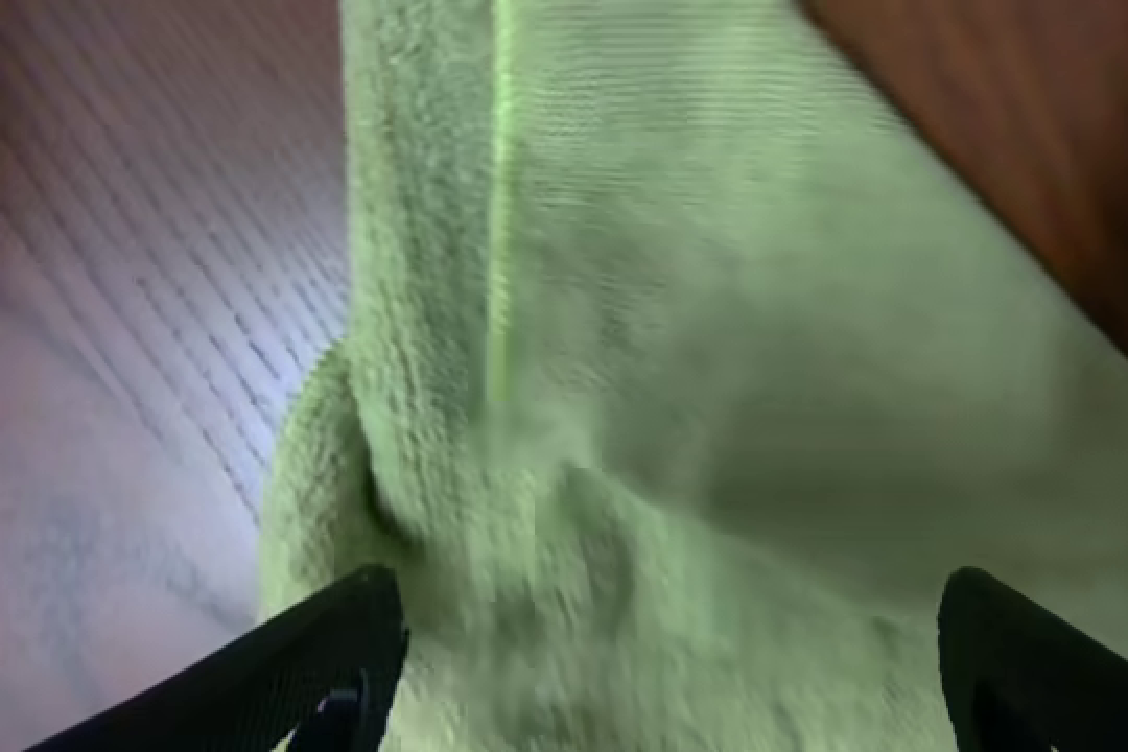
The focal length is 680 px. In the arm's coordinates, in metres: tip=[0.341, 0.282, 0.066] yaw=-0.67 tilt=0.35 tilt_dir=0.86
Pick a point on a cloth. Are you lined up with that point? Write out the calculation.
Cloth: pixel (690, 397)
Going straight down, the gripper lands at: (659, 486)
Gap right in the image ≈ 0.008 m
Gap up in the image ≈ 0.023 m
Image right, in the arm's axes = (cos(yaw), sin(yaw)) = (cos(-0.67), sin(-0.67)) = (0.784, -0.621)
Image up, in the arm's axes = (-sin(yaw), cos(yaw)) = (0.621, 0.784)
Move = gap right × image right + gap up × image up = 0.008 × (0.784, -0.621) + 0.023 × (0.621, 0.784) = (0.021, 0.013) m
Target = tip + move = (0.341, 0.282) + (0.021, 0.013) = (0.362, 0.295) m
Length of the move = √(0.021² + 0.013²) = 0.025 m
Lined up (within 0.02 m)? 0.025 ≥ 0.02, so no
